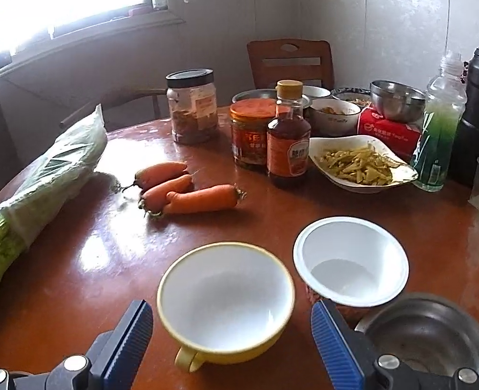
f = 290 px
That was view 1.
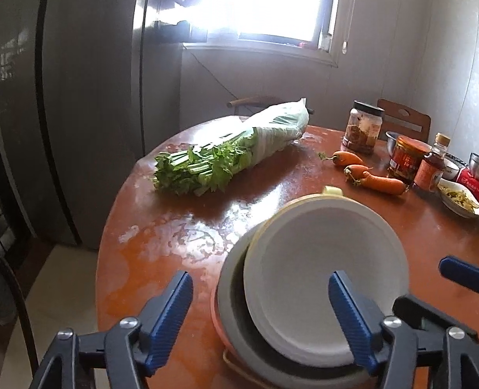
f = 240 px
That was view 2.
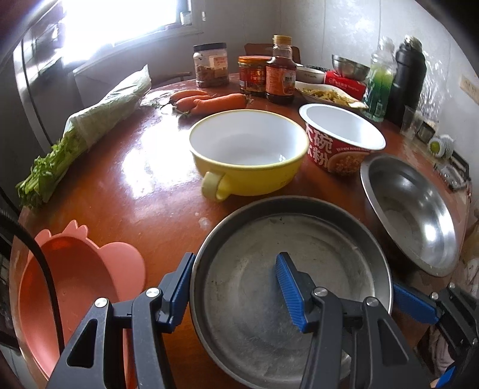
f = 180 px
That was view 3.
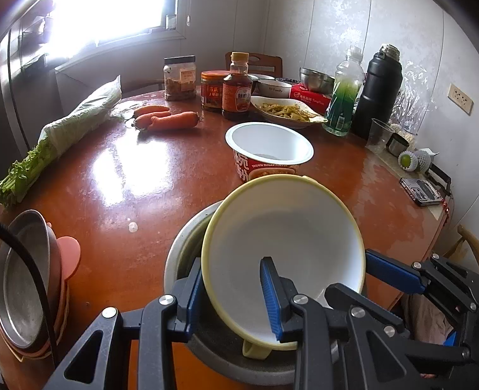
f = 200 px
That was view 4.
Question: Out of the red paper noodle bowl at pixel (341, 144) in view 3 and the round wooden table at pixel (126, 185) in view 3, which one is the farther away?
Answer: round wooden table

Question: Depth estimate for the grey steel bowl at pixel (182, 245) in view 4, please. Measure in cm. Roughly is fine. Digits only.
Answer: 13

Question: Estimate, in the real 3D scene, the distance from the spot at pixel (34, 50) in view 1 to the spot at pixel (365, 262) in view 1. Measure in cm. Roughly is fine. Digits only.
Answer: 142

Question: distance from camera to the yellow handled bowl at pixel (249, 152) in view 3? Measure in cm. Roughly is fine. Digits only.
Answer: 20

